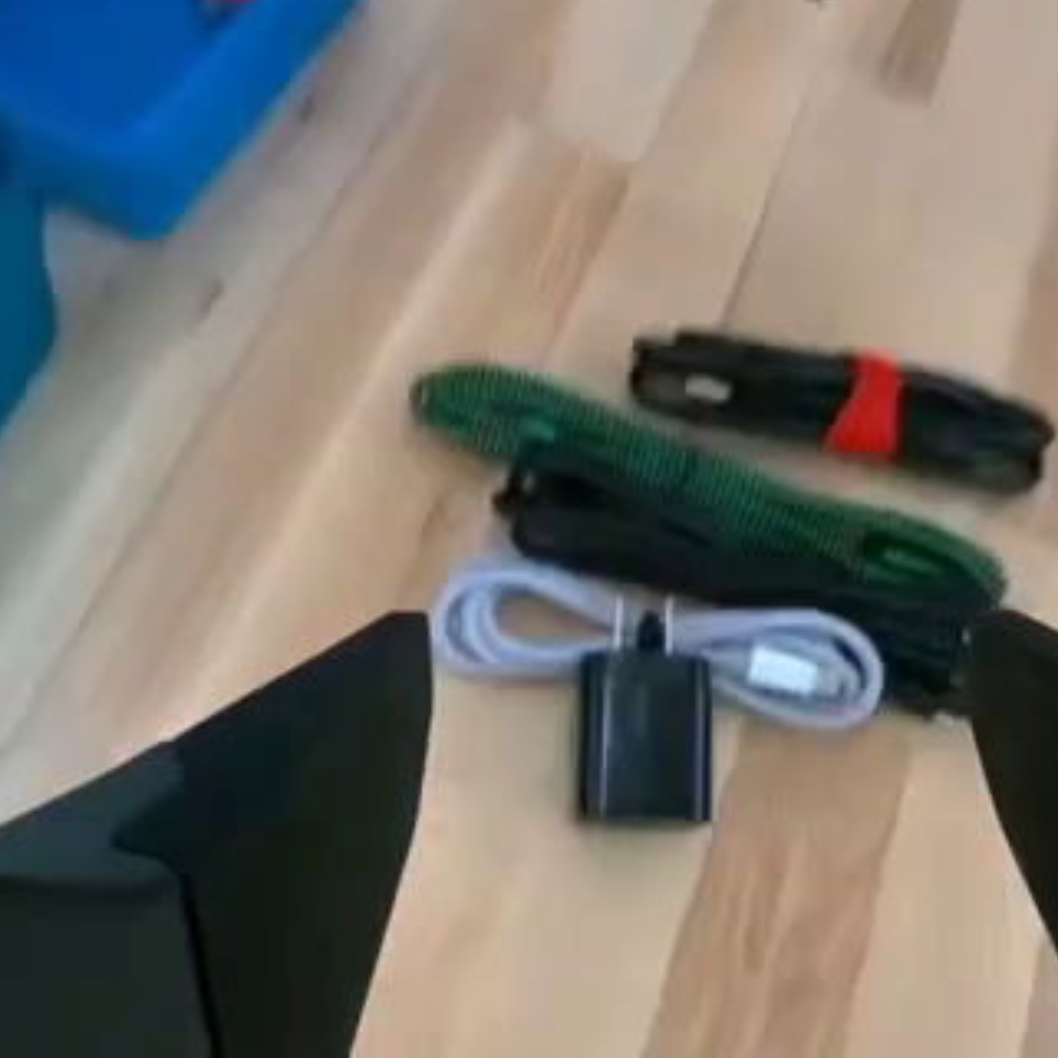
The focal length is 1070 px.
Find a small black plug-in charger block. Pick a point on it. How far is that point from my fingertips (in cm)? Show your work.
Where the fingertips would meet: at (712, 662), depth: about 11.0 cm
Small black plug-in charger block: at (641, 680), depth: about 25.0 cm
Ahead = object depth - fingertip depth = 25.0 - 11.0 = 14.0 cm
Right of the fingertips: about -0.4 cm
Down from the fingertips: about 2.9 cm
Total distance = sqrt(ahead^2 + right^2 + down^2) = sqrt(14.0^2 + (-0.4)^2 + 2.9^2) = 14.3 cm
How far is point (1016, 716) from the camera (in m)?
0.096
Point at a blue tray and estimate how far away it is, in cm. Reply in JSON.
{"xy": [47, 14], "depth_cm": 32.8}
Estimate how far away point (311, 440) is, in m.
0.292
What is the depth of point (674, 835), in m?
0.267
